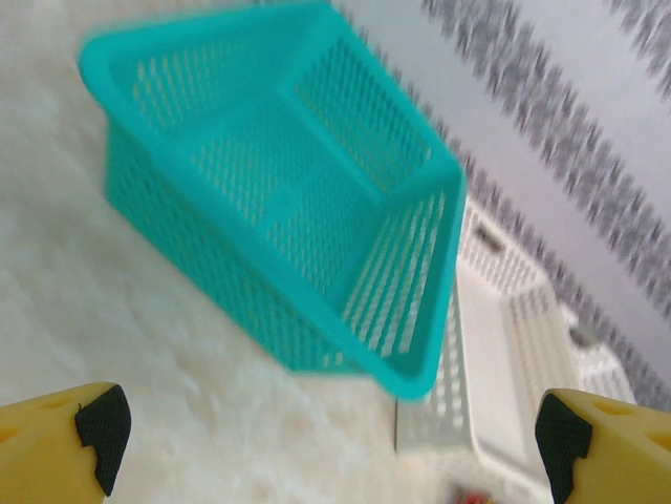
<question>Pixel (305, 159) and pixel (503, 386): which of them is farther from the lens?</question>
<answer>Farther: pixel (503, 386)</answer>
<question>Seen from the camera, which is farther off, pixel (226, 143) or pixel (479, 70)?</question>
<answer>Farther: pixel (479, 70)</answer>
<question>What distance is there between pixel (503, 386) and pixel (429, 363)?</question>
<answer>Close to 33.4 cm.</answer>
<question>Next: pixel (212, 457) or pixel (57, 477), which is closer to the camera?</question>
<answer>Pixel (57, 477), by the look of it.</answer>
<question>Along the viewing direction, how far away is pixel (429, 363)?</question>
<answer>The depth is 25.9 cm.</answer>
